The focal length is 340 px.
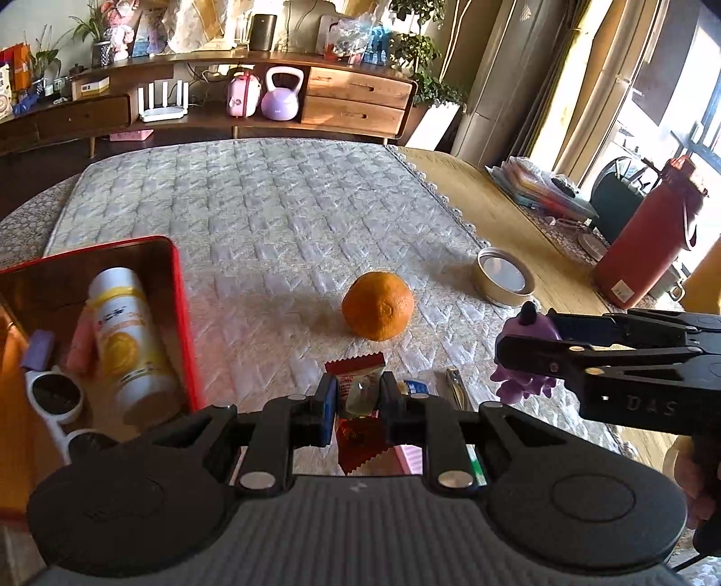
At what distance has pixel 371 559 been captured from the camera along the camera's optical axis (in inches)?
1.59

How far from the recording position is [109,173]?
1.099ft

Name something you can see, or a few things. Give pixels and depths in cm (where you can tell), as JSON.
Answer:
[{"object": "white-and-yellow bottle", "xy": [129, 343], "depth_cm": 16.0}, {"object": "red snack packet", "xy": [356, 433], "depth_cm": 12.5}, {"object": "red tin", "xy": [180, 289]}]

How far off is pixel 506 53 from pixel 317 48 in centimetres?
97.7

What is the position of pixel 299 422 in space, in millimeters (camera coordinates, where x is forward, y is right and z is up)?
(90, -16, -34)

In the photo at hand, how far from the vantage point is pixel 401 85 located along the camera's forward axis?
1.351 metres

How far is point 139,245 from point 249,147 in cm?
31.9

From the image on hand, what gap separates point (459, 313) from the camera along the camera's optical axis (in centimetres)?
31.4

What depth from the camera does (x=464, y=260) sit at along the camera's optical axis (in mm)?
377

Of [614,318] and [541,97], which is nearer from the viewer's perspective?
[614,318]

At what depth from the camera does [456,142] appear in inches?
67.68

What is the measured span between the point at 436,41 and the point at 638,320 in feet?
5.979

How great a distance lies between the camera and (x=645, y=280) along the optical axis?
37.0cm

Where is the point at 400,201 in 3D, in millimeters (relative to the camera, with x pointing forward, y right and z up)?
(434, 58, 131)

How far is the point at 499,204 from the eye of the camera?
0.519 meters

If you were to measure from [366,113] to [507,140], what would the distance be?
2.552 feet

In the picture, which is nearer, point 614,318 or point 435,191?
point 614,318

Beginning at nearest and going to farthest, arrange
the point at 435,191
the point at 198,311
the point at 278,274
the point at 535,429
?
the point at 535,429
the point at 198,311
the point at 278,274
the point at 435,191
